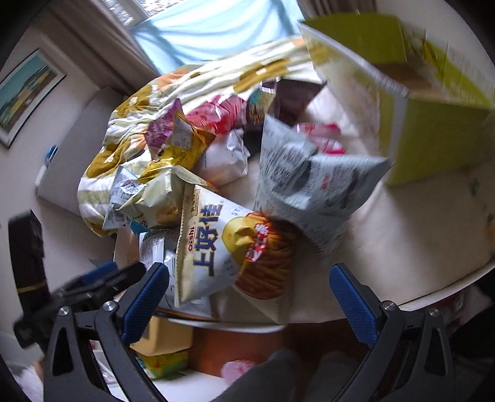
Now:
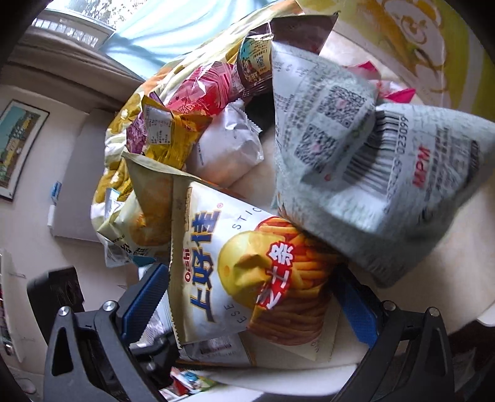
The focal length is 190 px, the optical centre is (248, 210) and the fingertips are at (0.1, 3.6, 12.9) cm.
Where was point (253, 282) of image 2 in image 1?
[245, 243]
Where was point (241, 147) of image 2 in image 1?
[234, 163]
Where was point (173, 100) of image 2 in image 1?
[192, 113]
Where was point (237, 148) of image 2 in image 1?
[232, 163]
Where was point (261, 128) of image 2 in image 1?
[250, 153]
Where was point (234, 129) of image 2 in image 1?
[233, 150]
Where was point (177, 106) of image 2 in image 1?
[195, 119]
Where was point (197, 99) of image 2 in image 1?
[212, 121]
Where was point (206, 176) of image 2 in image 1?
[207, 177]
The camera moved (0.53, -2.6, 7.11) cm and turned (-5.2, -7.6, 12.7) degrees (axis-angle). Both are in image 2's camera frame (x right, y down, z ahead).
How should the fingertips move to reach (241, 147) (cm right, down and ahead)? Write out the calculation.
Match in image 1: (234, 163)
Lens distortion: small
Without the rotation = (234, 163) rotated by (5.2, 7.6, -12.7) degrees = (247, 146)
Shift in x = 247 - 241 = 6 px, too small to triangulate
Depth by eye ≈ 16.5 cm
Right of the camera ≈ -0.6 cm
Down from the camera ≈ -5.7 cm
Offset = (right, down, depth) - fingertips = (-0.6, -5.7, 16.5) - (0.1, 3.6, 12.9) = (-0.7, -9.3, 3.6) cm
Between the fingers? no
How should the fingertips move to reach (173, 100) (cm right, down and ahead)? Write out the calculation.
Match in image 1: (192, 113)
Lens distortion: too large to triangulate
Depth by eye ≈ 19.6 cm
Right of the camera ≈ -9.4 cm
Down from the camera ≈ -13.8 cm
Offset = (right, down, depth) - fingertips = (-9.4, -13.8, 19.6) - (0.1, 3.6, 12.9) = (-9.5, -17.4, 6.7) cm
Between the fingers? no
